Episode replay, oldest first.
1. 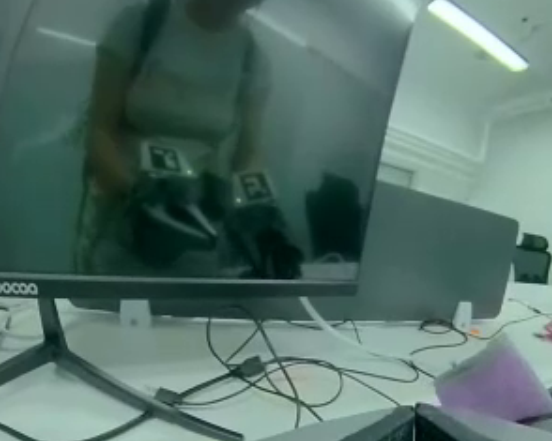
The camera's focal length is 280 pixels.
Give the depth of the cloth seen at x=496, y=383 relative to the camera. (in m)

0.11 metres

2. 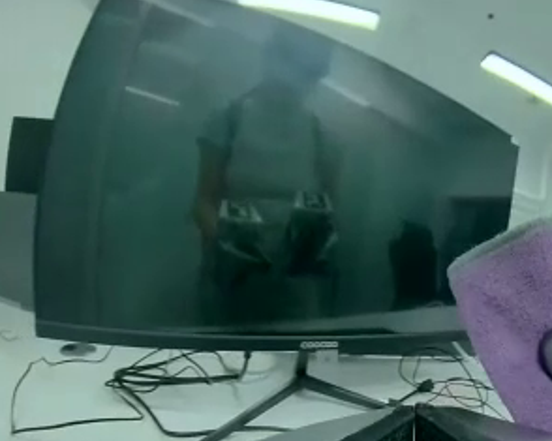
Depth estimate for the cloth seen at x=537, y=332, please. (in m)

0.08 metres

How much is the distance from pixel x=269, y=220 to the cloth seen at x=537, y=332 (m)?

0.26 metres

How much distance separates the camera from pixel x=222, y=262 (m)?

0.30 metres

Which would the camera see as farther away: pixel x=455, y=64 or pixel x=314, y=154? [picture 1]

pixel x=455, y=64

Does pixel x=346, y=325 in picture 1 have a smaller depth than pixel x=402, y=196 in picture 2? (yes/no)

no

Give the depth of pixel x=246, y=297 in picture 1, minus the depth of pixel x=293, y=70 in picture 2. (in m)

-0.05 metres

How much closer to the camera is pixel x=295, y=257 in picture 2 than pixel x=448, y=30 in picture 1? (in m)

2.20 metres

